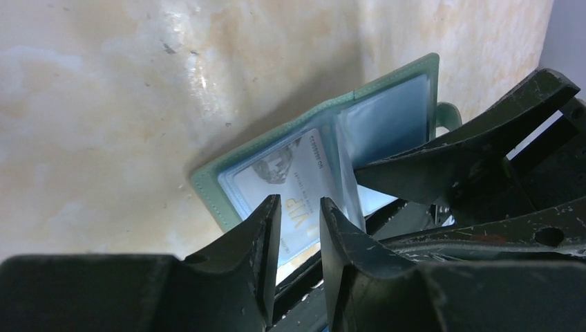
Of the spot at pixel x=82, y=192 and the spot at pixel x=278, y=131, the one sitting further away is the spot at pixel x=278, y=131.
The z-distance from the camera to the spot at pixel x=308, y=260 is 248 mm.
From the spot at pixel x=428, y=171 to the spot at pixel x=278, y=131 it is 96 mm.
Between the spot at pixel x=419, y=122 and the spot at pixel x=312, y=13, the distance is 94 mm.
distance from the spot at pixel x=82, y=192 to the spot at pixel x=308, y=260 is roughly 172 mm
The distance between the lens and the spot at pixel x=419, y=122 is 191 mm.
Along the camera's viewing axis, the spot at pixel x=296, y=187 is 186 mm out.
